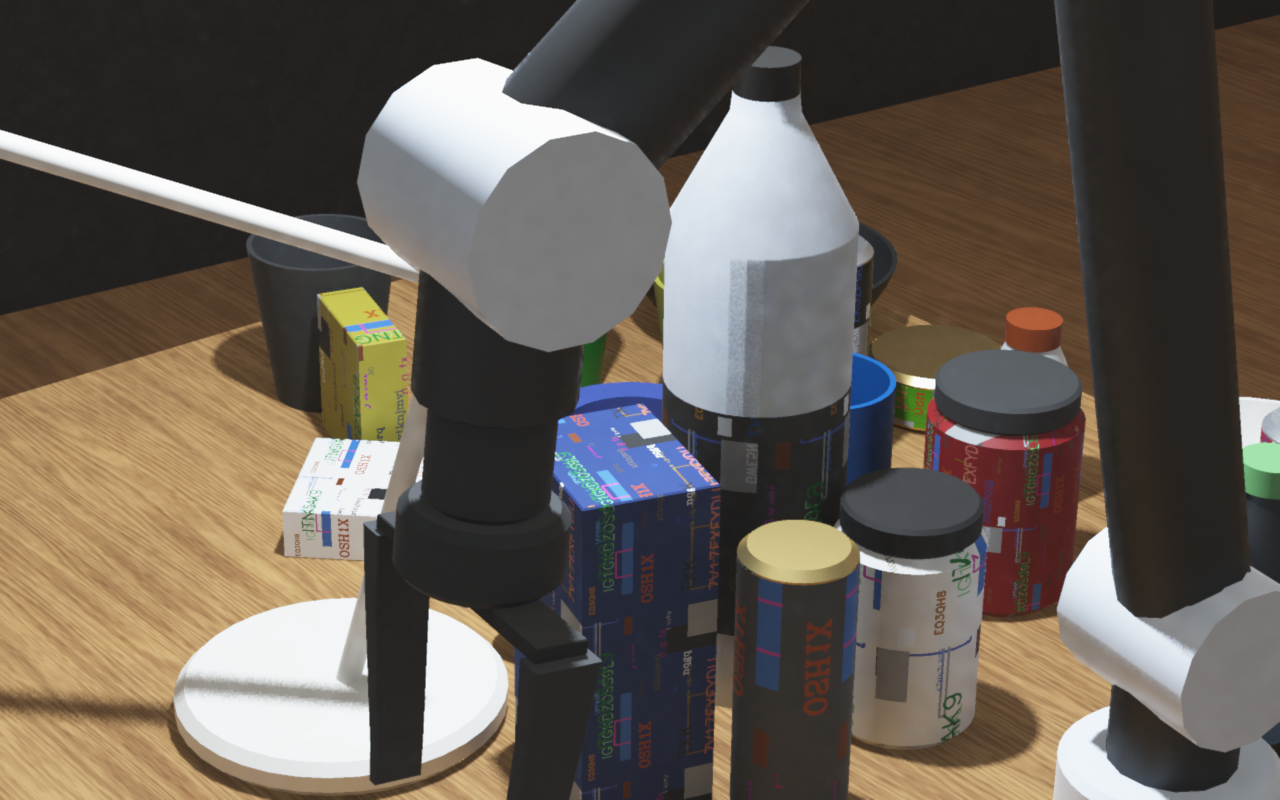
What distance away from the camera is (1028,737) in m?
1.282

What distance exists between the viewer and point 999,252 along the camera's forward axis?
4202 mm

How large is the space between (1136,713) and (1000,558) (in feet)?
0.650

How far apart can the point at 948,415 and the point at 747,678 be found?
230mm

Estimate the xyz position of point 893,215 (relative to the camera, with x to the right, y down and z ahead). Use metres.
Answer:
(0.403, -0.293, 4.335)

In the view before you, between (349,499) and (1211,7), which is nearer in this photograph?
(1211,7)

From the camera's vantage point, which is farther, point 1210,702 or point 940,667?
point 940,667

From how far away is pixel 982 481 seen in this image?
1.345m

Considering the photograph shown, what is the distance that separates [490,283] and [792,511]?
0.413 m

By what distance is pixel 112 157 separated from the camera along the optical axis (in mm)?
3956

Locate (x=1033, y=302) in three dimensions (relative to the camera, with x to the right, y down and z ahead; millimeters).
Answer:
(581, -144, 4030)

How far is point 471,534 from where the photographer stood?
931 millimetres

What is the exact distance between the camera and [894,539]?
1221 millimetres

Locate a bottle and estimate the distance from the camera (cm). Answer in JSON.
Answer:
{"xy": [761, 322], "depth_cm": 121.3}

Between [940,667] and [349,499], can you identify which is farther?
[349,499]

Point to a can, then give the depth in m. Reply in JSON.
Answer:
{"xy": [794, 662], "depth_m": 1.165}

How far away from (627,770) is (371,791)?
122 mm

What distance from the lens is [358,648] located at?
1.275m

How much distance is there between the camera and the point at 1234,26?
5233 millimetres
